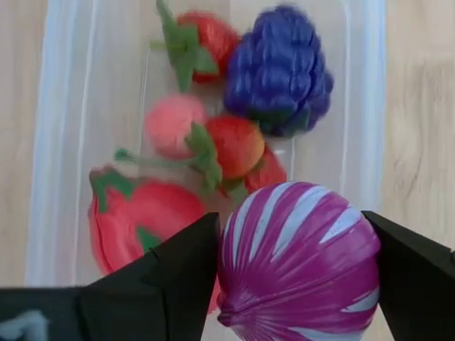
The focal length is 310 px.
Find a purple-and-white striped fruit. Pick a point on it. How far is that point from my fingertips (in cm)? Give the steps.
Where the fingertips would meet: pixel (289, 225), depth ≈ 10.9 cm
Purple-and-white striped fruit: pixel (300, 244), depth ≈ 8.0 cm
Ahead = object depth - fingertip depth = 8.0 - 10.9 = -2.9 cm
Right of the fingertips ≈ 0.0 cm
Down from the fingertips ≈ 0.0 cm
Straight-line distance = √(ahead² + right² + down²) = √((-2.9)² + 0.0² + 0.0²) = 2.9 cm
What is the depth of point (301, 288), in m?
0.077
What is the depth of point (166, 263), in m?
0.067
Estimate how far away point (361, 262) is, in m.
0.080
